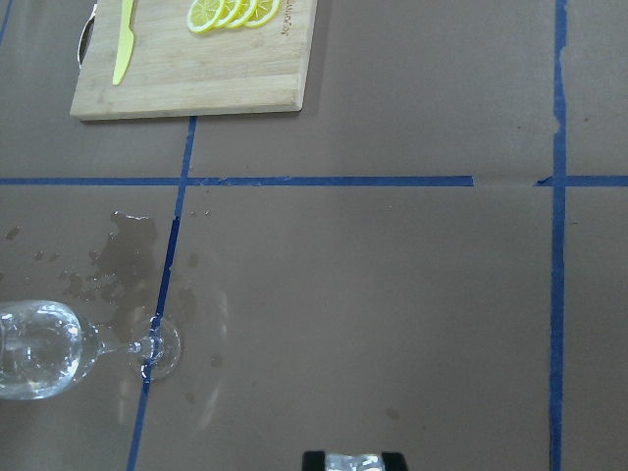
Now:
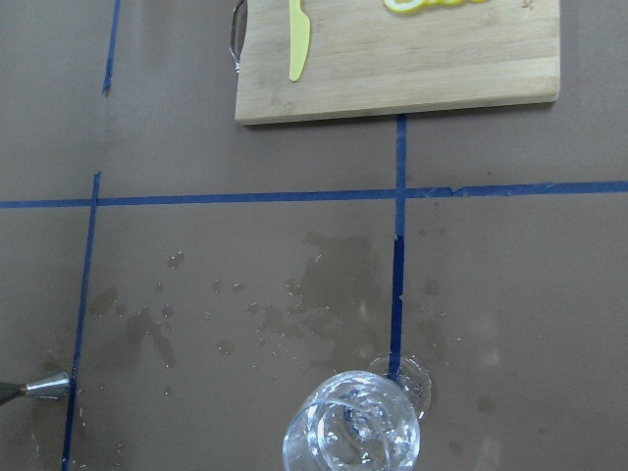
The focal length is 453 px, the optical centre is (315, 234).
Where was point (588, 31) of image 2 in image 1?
[331, 55]
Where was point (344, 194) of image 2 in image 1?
[143, 181]
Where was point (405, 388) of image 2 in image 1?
[160, 345]
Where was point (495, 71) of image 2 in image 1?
[255, 83]
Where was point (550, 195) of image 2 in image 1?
[286, 187]
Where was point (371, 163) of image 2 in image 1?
[166, 156]
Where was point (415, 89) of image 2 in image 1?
[199, 96]
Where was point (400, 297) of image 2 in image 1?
[170, 268]
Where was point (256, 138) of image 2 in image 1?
[87, 132]
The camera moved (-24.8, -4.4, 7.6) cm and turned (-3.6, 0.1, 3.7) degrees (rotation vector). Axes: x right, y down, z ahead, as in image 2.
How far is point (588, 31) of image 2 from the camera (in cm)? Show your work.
In image 1: (331, 55)
Lens distortion: small
Corrected for the turn = (331, 55) rotated by (3.6, -0.1, -3.7) degrees = (318, 21)
Parallax in x = 318 - 588 = -270 px
Pixels from centre = 318 - 315 = 3 px
Depth = (focal length × move right - pixels from centre × move ahead) / parallax = (453 × (-24.8) - 3 × 7.6) / (-270) = (-11234.4 - 22.8) / (-270) = -11257.2 / (-270) = 41.7 cm
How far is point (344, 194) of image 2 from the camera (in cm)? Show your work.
In image 1: (143, 181)
Lens distortion: small
Corrected for the turn = (143, 181) rotated by (3.6, -0.1, -3.7) degrees = (137, 163)
Parallax in x = 137 - 344 = -207 px
Pixels from centre = 137 - 315 = -178 px
Depth = (focal length × move right - pixels from centre × move ahead) / parallax = (453 × (-24.8) - (-178) × 7.6) / (-207) = (-11234.4 - (-1352.8)) / (-207) = -9881.6 / (-207) = 47.7 cm
